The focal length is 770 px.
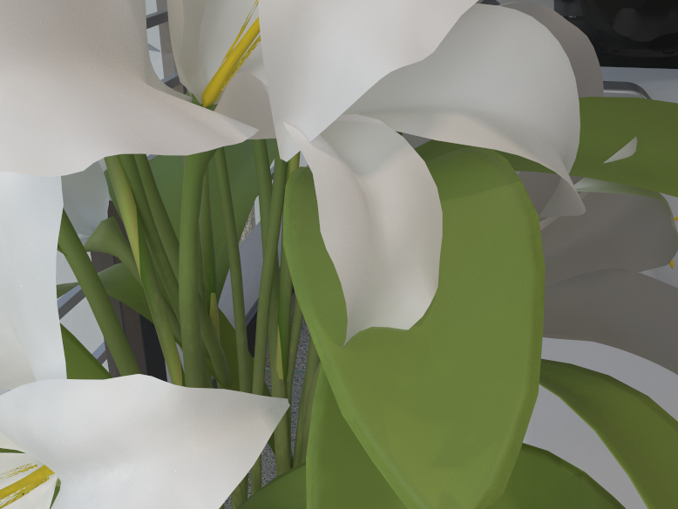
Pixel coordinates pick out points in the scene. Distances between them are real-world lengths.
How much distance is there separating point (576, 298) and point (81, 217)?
25 centimetres

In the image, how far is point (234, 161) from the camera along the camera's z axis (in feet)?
1.54

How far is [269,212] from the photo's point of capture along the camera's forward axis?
1.11 feet

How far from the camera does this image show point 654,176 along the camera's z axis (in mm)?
241

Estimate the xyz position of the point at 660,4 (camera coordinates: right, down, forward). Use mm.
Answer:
(1341, -1044, 3233)

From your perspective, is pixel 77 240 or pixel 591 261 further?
pixel 591 261

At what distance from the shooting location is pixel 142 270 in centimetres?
29

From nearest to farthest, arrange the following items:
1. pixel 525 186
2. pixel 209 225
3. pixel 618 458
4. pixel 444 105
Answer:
pixel 444 105 < pixel 618 458 < pixel 525 186 < pixel 209 225

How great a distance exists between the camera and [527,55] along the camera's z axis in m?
0.21

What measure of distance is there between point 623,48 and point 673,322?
11.0 ft

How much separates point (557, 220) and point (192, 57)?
7.5 inches

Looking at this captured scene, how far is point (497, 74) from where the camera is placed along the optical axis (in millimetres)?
204

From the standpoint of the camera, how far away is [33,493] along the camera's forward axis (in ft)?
0.84

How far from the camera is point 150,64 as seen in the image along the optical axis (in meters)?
0.19

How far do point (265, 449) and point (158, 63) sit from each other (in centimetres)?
177

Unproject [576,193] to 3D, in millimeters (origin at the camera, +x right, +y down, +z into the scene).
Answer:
(63, -16, 207)

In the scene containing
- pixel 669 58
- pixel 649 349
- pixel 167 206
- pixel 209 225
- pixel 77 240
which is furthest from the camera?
pixel 669 58

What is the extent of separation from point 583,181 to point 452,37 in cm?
7

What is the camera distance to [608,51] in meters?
3.36

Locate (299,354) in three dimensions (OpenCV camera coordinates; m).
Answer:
(-0.09, 0.23, 1.83)

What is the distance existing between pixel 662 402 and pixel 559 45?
0.70 m

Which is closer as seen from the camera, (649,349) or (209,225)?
(649,349)

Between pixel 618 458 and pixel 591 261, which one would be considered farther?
pixel 591 261
